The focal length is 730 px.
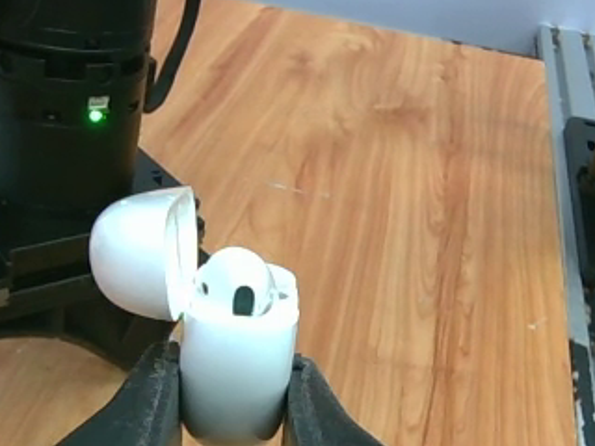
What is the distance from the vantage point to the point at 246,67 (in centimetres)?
59.5

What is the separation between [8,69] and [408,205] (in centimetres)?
30.6

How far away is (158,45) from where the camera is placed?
60.4 cm

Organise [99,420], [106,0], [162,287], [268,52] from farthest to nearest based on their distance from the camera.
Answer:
1. [268,52]
2. [106,0]
3. [162,287]
4. [99,420]

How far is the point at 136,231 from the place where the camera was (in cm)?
12.2

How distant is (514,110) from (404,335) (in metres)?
0.29

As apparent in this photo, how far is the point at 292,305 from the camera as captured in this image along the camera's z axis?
0.406 feet

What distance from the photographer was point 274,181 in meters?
0.47

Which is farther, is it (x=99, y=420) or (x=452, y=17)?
(x=452, y=17)

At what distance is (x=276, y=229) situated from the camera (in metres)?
0.43

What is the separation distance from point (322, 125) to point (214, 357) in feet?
1.41

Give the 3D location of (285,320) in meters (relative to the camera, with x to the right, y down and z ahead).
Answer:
(-0.002, 0.016, 0.120)

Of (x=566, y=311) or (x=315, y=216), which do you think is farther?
(x=315, y=216)

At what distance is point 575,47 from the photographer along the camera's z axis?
72.8cm

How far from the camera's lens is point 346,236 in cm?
43.2

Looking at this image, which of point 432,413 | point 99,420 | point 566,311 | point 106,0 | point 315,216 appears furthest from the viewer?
point 315,216

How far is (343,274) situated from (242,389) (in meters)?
0.29

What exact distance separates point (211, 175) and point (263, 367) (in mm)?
353

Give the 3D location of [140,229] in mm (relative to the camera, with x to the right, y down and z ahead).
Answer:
(-27, 1, 123)

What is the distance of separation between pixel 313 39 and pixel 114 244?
56.2cm

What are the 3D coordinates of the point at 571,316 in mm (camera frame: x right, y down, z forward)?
(149, 52, 406)

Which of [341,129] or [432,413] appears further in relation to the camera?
[341,129]

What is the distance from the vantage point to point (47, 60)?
0.20 metres
